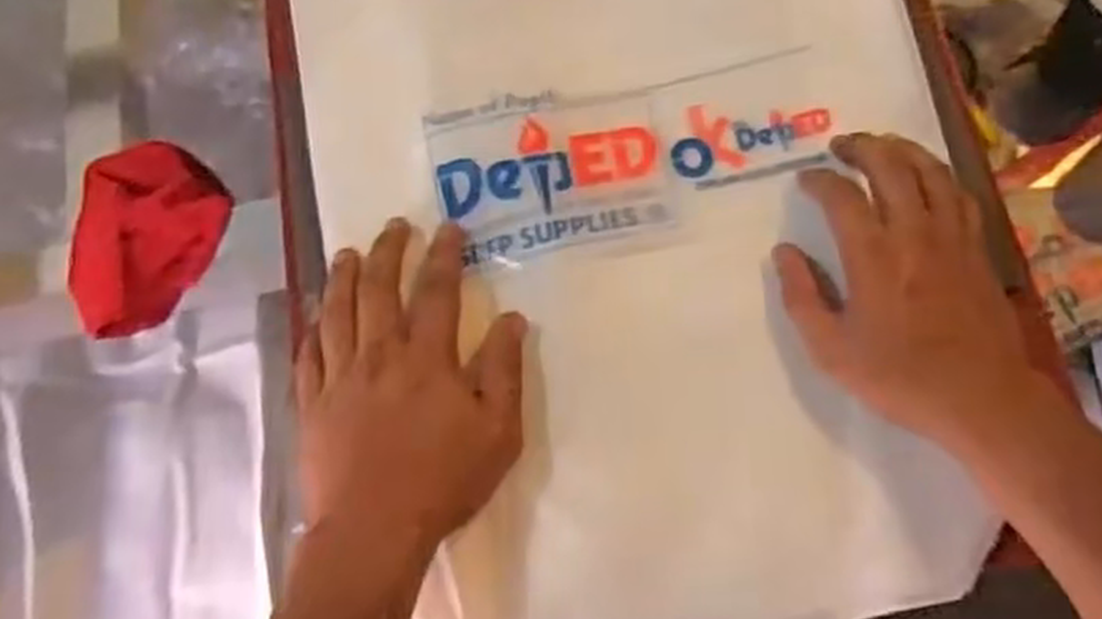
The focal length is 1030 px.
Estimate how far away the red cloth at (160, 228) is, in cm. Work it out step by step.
Edge pixels: (150, 139), (150, 330)
Actual size ≈ 13.1 cm
Size in the image = 330 − 139 = 191 px
Depth = focal length × actual size / size in the image = 1030 × 13.1 / 191 = 70.6 cm
